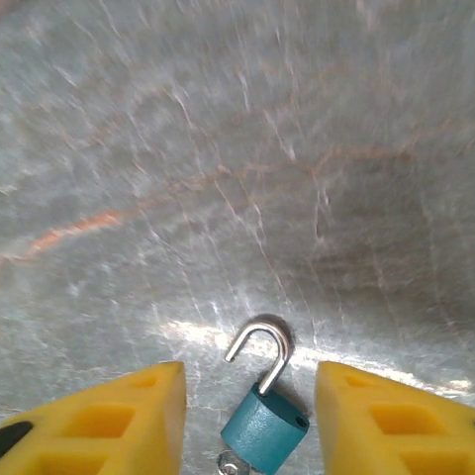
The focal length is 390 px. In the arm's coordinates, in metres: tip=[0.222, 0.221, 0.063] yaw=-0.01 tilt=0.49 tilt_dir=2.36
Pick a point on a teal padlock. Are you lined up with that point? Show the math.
Teal padlock: at (265, 432)
Spot straight below the gripper: (299, 319)
Offset right in the picture ≈ -0.009 m
Offset up in the picture ≈ -0.039 m
Picture right, in the arm's axes = (cos(yaw), sin(yaw)) = (cos(-0.01), sin(-0.01)) = (1.000, -0.010)
Picture up, in the arm's axes = (-sin(yaw), cos(yaw)) = (0.010, 1.000)
Move = offset right × picture right + offset up × picture up = -0.009 × (1.000, -0.010) + (-0.039) × (0.010, 1.000) = (-0.009, -0.039) m
New position = tip + move = (0.222, 0.221) + (-0.009, -0.039) = (0.213, 0.182) m
Length of the move = √((-0.009)² + (-0.039)²) = 0.040 m
Lined up (within 0.02 m)? 0.040 ≥ 0.02, so no
